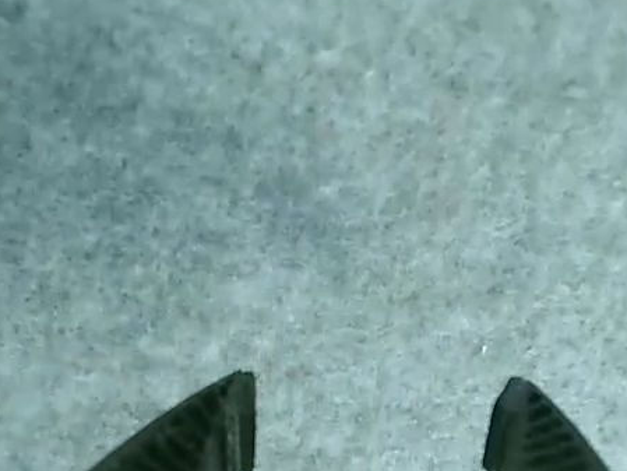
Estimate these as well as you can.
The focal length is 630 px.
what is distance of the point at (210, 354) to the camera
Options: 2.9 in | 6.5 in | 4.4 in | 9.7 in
6.5 in
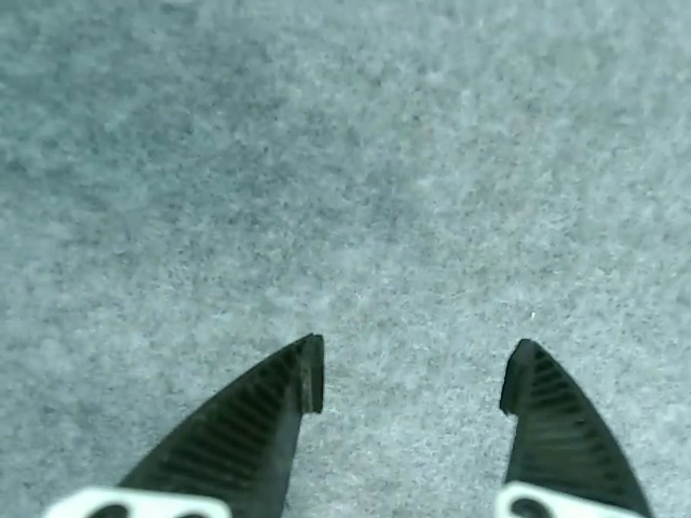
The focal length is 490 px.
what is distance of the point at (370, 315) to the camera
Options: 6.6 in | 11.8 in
6.6 in
